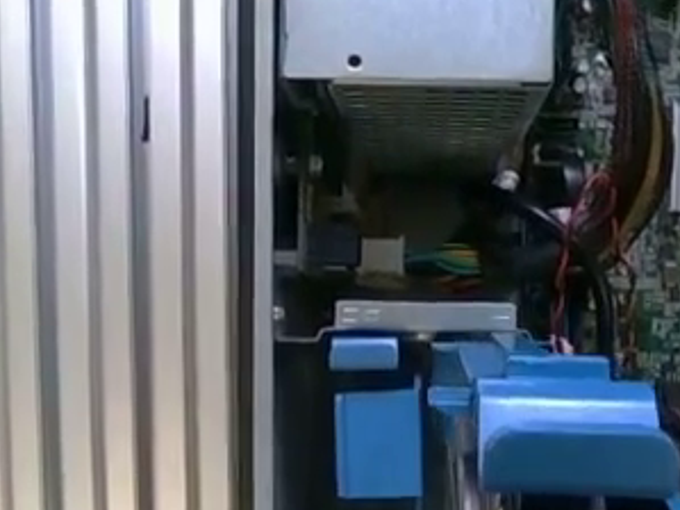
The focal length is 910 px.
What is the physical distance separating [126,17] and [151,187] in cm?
6.8

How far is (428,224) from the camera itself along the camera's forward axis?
1.147 feet

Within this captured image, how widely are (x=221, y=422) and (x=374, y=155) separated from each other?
0.13 metres

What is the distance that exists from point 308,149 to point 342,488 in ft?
0.28

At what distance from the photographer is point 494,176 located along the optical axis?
0.33 metres

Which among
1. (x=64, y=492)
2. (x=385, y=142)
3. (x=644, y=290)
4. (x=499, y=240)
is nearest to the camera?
(x=385, y=142)

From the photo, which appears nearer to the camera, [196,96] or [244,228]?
[244,228]

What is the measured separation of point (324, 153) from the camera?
245mm

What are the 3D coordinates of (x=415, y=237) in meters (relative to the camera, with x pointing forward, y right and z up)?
(0.350, 0.029, 0.006)

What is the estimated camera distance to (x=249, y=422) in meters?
0.21

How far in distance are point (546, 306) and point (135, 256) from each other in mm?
171

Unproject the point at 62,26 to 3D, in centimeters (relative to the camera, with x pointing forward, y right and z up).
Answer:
(38.7, -10.9, 8.9)

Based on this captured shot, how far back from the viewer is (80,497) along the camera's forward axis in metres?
0.37

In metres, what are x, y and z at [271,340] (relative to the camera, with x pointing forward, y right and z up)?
(0.209, -0.015, -0.020)

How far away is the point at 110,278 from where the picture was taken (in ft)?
1.23

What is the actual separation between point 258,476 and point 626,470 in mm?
136

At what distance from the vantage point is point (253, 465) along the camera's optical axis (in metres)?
0.21

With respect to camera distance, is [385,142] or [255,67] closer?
[255,67]

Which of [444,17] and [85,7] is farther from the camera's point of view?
[85,7]

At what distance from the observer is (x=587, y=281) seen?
29.4 cm

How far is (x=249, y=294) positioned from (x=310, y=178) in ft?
0.14

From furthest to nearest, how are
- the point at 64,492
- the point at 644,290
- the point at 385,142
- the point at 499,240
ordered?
the point at 64,492 > the point at 644,290 > the point at 499,240 > the point at 385,142

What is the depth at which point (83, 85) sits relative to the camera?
0.38 m
